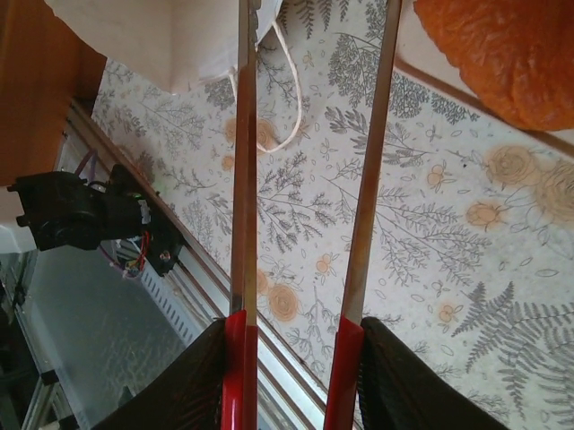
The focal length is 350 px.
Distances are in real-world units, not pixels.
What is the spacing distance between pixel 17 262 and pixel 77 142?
42.6 centimetres

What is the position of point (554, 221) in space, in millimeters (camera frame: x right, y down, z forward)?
(177, 2, 230)

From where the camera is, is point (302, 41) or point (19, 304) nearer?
point (302, 41)

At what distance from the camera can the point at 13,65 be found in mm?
561

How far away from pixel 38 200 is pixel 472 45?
1.436 feet

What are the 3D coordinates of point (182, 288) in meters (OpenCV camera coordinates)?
(-0.140, 0.093, 0.460)

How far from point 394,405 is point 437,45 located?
25.7cm

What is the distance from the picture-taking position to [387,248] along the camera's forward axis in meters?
0.300

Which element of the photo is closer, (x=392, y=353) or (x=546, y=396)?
(x=392, y=353)

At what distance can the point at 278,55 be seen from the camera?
364 millimetres

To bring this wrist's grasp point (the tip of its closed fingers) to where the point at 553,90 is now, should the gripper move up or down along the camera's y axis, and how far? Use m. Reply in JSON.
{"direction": "up", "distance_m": 0.107}

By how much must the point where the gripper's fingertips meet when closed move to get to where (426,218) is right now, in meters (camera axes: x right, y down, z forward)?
(0.109, -0.032, 0.184)

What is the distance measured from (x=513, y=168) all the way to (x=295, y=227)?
194mm

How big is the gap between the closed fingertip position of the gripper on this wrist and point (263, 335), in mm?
305

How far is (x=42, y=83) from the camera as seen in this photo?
60.6 cm

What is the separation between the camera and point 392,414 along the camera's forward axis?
6.6 cm

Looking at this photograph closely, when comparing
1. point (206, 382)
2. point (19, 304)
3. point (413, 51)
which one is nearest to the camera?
point (206, 382)

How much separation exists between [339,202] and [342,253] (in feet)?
0.156

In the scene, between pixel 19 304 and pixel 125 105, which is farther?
pixel 19 304

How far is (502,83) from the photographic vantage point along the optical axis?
21.3cm

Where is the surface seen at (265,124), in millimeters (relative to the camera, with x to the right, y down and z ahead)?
(-25, -102, 378)

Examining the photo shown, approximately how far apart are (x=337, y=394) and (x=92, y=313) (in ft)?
2.165

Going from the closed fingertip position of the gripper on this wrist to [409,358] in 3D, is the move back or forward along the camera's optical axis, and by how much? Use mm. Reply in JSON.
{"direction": "back", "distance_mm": 28}

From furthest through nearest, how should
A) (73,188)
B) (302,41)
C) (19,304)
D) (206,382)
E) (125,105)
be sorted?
(19,304)
(125,105)
(73,188)
(302,41)
(206,382)

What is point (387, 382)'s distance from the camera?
0.220 ft

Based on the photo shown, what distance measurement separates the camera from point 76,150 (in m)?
0.646

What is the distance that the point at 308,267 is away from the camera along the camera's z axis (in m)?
0.349
